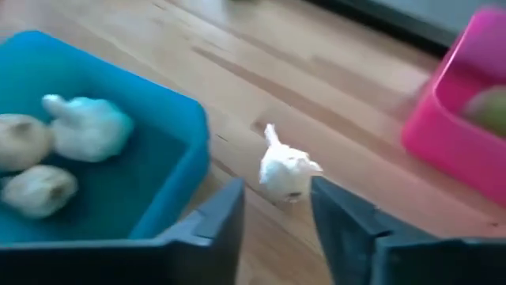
<question>Would light from a torch held at the whitish garlic bulb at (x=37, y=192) have to travel right or left across the picture to reach the bumpy green oval fruit at (x=485, y=109)?</question>
<answer>Right.</answer>
<question>Nudge the bumpy green oval fruit at (x=485, y=109) a little rightward in the picture: are the whitish garlic bulb and the bumpy green oval fruit at (x=485, y=109) then further apart or closer together?</question>
<answer>Further apart.</answer>
